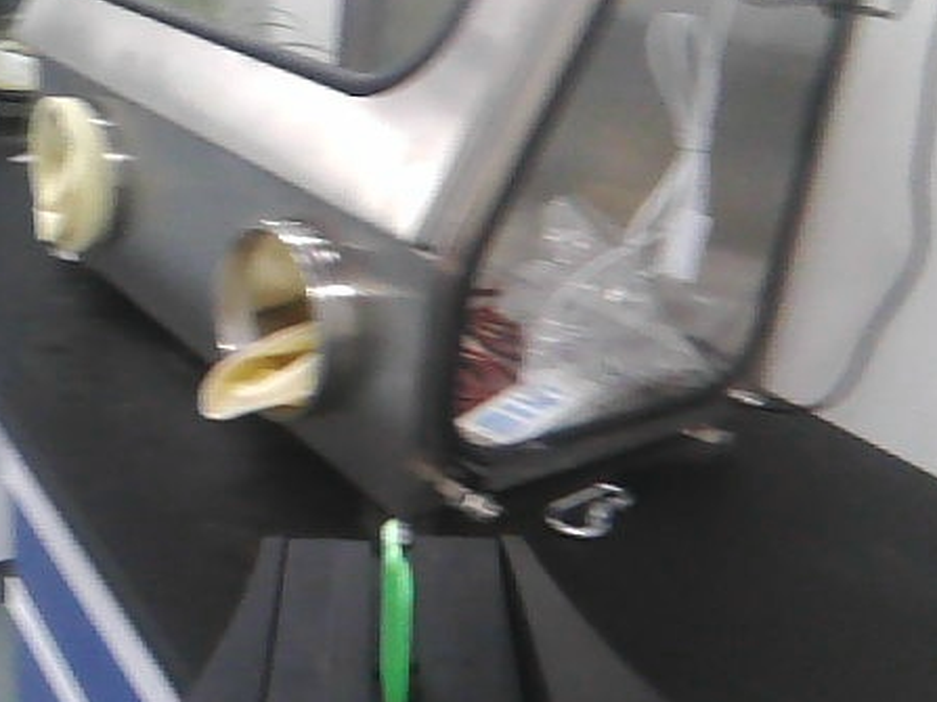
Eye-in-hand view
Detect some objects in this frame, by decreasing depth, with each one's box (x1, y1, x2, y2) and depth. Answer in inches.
1. beige rubber glove: [29, 96, 115, 254]; 39.4 in
2. clear plastic bag: [457, 199, 715, 446]; 35.5 in
3. beige rubber glove: [197, 321, 321, 421]; 31.5 in

